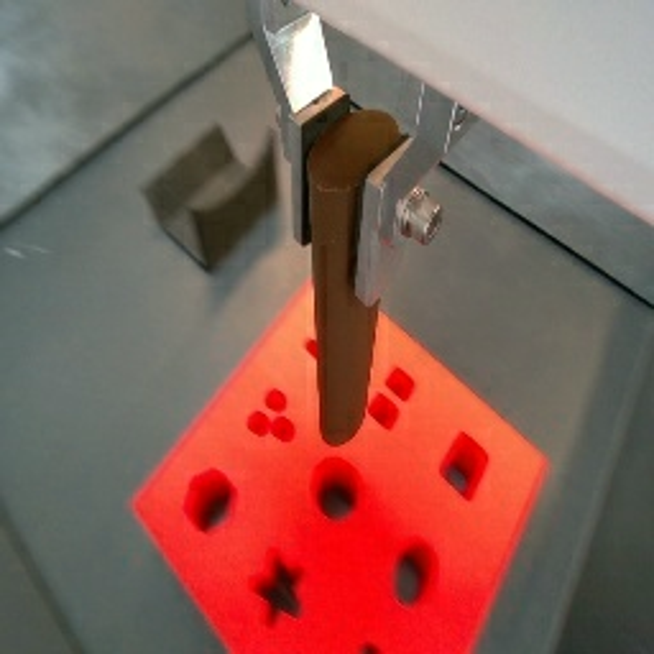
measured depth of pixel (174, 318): 42.3 cm.
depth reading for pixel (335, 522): 29.2 cm.
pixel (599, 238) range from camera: 44.6 cm.
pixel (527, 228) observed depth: 47.9 cm.
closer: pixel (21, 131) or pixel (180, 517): Pixel (180, 517).
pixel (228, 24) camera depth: 62.4 cm.
